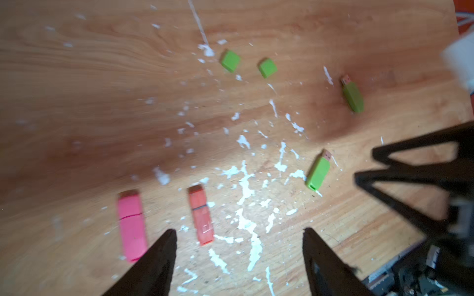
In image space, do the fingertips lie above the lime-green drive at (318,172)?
Nope.
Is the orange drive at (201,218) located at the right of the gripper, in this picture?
Nope.
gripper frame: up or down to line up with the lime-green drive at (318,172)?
Down.
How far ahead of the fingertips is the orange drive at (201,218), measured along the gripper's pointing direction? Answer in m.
0.061 m.
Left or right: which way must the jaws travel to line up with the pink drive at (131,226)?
Left.
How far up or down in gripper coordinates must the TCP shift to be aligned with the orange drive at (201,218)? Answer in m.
Down: 0.058 m.
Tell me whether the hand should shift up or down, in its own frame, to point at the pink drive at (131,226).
Down.
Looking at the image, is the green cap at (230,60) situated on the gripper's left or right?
Left.
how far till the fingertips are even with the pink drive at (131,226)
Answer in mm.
45 mm.
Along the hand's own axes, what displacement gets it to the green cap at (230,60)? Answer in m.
Left: 0.011 m, up: 0.081 m, forward: 0.151 m.
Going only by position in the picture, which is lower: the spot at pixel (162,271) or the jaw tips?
The spot at pixel (162,271).
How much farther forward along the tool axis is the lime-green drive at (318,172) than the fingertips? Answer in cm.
12.4 cm.
